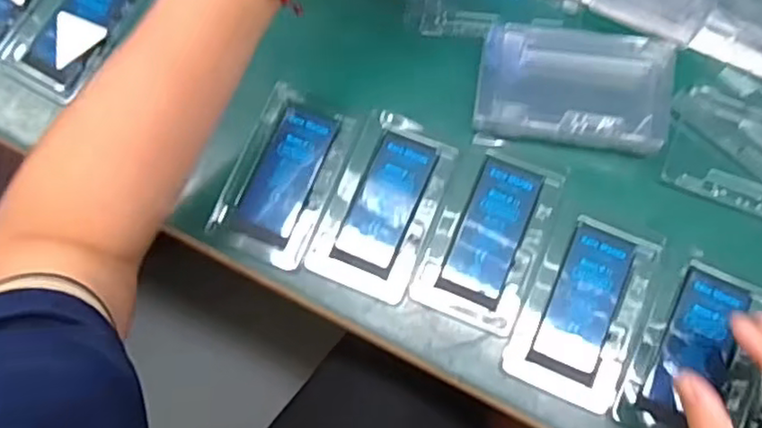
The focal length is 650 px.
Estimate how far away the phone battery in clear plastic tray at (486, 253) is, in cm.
45.5
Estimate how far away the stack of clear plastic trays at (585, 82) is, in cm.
46.2
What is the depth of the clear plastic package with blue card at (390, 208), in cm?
46.3
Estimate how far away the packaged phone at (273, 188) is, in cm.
47.9
